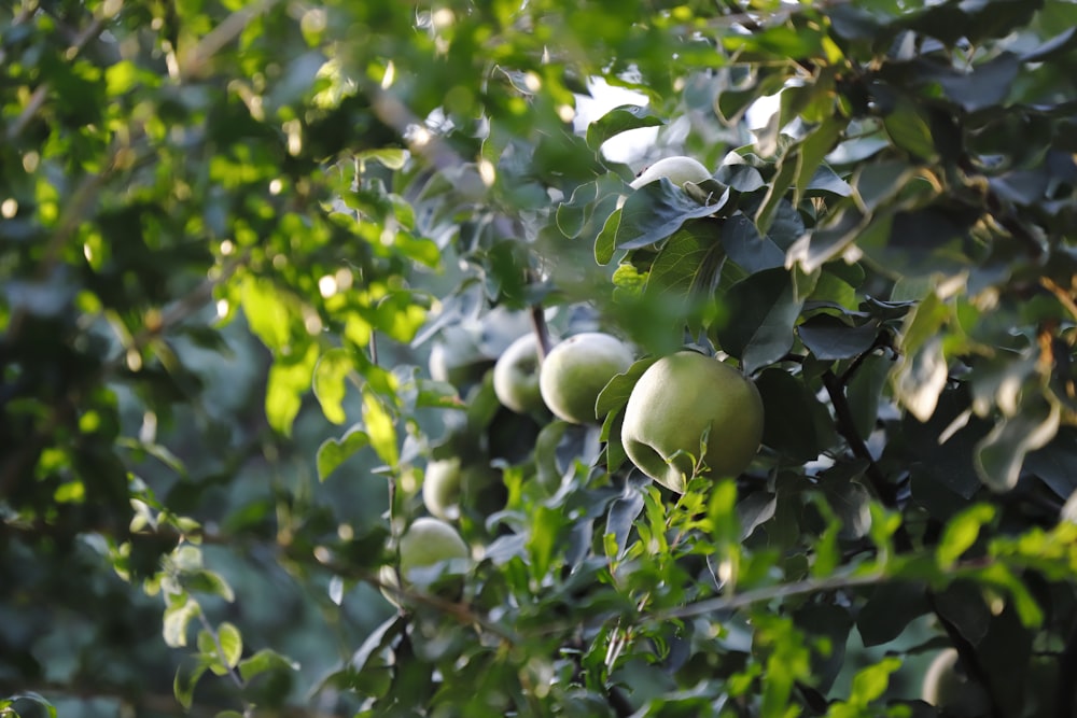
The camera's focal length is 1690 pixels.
<question>Distance of the brown branch at (856, 439) relative to the green apple at (689, 416)? In centimetres, please. Use a full sentence.</question>
<answer>Between the green apple at (689, 416) and the brown branch at (856, 439), the distance is 10.4 centimetres.</answer>
<question>The serrated leaf at (656, 214) vs the light green leaf at (289, 388): how much deeper into the scene is the first? In centimetres, please. Use a full sentence.</question>
<answer>Depth-wise, the serrated leaf at (656, 214) exceeds the light green leaf at (289, 388) by 17.8 centimetres.</answer>
<question>How far does the camera sit from the green leaf at (922, 359)? In centimetres, please. Use a full sentence.</question>
<answer>Along the camera's viewing axis, the green leaf at (922, 359) is 81.1 centimetres out.</answer>
<question>dist the serrated leaf at (656, 214) to the light green leaf at (289, 388)? In centimetres, please. Use a full sentence.</question>
<answer>The estimated distance from the light green leaf at (289, 388) to the serrated leaf at (656, 214) is 27.3 centimetres.</answer>
<question>Between pixel (813, 85) and the brown branch at (856, 439), which is nearer the lens? Use a full sentence.</question>
<answer>Of the brown branch at (856, 439) and pixel (813, 85), the camera is closer to pixel (813, 85).</answer>
